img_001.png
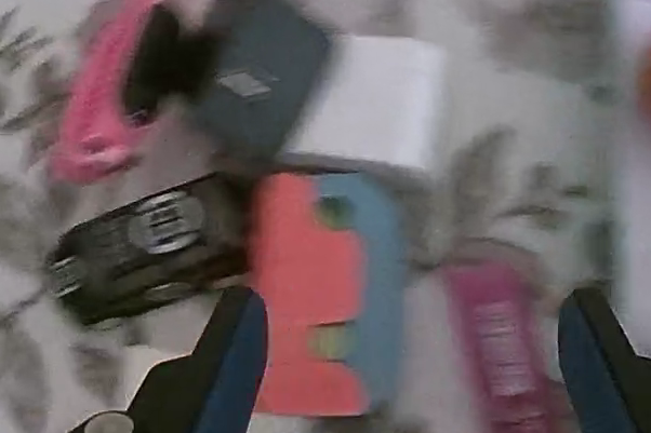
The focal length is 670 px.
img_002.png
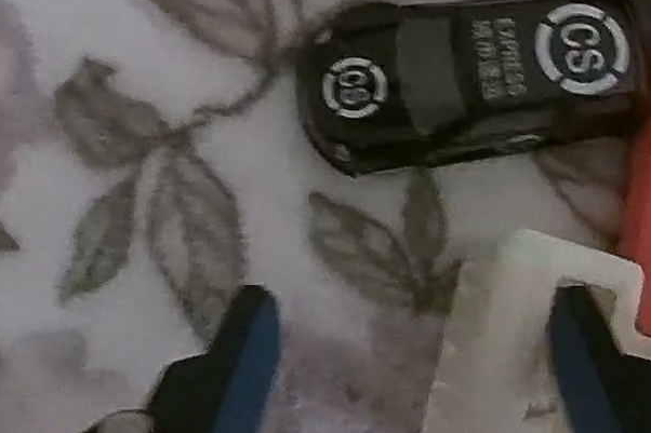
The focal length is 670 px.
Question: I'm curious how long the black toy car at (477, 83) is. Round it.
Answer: About 7 cm.

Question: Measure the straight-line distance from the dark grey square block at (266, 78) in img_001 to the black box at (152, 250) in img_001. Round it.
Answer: roughly 6 cm

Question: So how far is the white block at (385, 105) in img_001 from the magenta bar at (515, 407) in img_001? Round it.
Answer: It comes to 9 cm.

